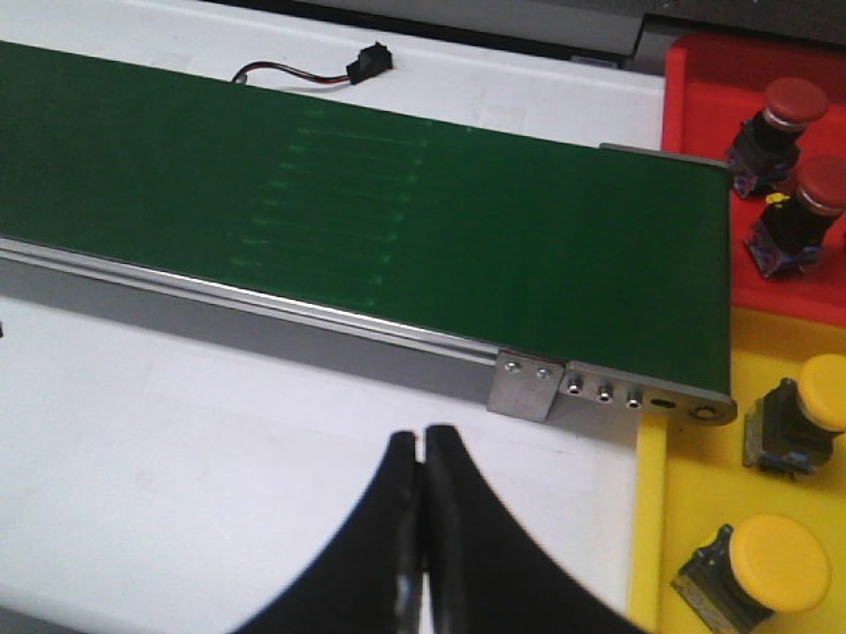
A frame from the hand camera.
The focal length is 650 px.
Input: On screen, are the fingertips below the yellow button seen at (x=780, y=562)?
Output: No.
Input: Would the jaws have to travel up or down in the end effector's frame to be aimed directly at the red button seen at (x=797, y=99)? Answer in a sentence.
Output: In gripper coordinates, pointing straight at the red button seen at (x=797, y=99) requires the gripper to move up.
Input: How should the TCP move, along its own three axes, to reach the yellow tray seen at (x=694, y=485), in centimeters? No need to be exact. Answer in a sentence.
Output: The hand-frame displacement from the fingertips to the yellow tray seen at (x=694, y=485) is 14 centimeters to the right, 14 centimeters down and 20 centimeters forward.
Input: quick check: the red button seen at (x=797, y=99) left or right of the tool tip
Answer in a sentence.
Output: To line up with the red button seen at (x=797, y=99), the gripper must shift right.
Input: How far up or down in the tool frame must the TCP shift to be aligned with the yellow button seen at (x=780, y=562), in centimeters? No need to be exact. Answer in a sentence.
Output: The up/down offset of the yellow button seen at (x=780, y=562) from the tool axis, in the gripper's frame, is 12 centimeters down.
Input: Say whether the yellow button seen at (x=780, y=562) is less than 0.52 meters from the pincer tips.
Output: Yes.
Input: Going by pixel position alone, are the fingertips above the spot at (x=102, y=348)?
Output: No.
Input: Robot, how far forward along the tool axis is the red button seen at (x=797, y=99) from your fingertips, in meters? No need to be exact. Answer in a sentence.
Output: Depth-wise, along the approach, the red button seen at (x=797, y=99) lies in front of the fingers by 0.33 meters.
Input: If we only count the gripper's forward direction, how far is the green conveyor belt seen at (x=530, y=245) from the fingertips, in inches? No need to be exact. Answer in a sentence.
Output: The approach-axis offset between the TCP and the green conveyor belt seen at (x=530, y=245) is 10 inches.
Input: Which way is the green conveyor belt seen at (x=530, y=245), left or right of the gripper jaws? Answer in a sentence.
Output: With the gripper as reference, the green conveyor belt seen at (x=530, y=245) sits to the right.
